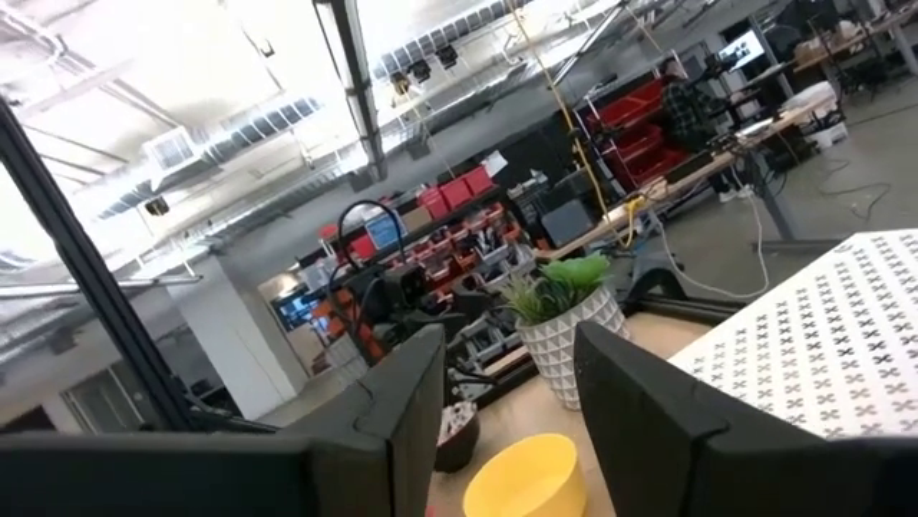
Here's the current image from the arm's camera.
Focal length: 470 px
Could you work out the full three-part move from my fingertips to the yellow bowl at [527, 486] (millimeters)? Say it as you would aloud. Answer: Right by fifty-five millimetres / down by three hundred twenty-three millimetres / forward by two hundred sixty-three millimetres
